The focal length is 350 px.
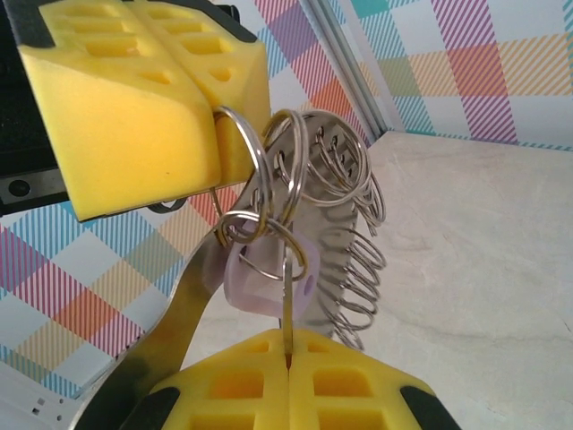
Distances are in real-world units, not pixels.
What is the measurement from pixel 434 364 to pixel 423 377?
0.77 inches

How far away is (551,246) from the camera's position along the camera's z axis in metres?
0.42

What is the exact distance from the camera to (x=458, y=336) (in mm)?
403

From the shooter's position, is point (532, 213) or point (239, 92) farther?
point (532, 213)

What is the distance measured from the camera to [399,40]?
25.27 inches

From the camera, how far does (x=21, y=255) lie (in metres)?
0.63

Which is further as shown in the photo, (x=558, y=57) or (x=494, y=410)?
(x=558, y=57)

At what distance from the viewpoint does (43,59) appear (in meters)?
0.06

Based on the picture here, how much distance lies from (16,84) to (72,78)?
63 mm

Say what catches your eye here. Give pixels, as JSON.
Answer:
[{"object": "small rings", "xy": [237, 148]}, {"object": "key", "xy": [260, 285]}]

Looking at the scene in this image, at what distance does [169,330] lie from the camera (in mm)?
72

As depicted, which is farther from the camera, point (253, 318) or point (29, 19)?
point (253, 318)

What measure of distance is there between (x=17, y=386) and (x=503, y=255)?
1.942 feet

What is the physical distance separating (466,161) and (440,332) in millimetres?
331

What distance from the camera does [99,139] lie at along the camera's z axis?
0.06 m

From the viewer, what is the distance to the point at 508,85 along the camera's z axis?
1.755 ft

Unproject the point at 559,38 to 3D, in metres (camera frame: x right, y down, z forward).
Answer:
(0.348, -0.223, 0.440)

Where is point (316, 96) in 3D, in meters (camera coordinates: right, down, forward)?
(0.078, -0.271, 0.795)
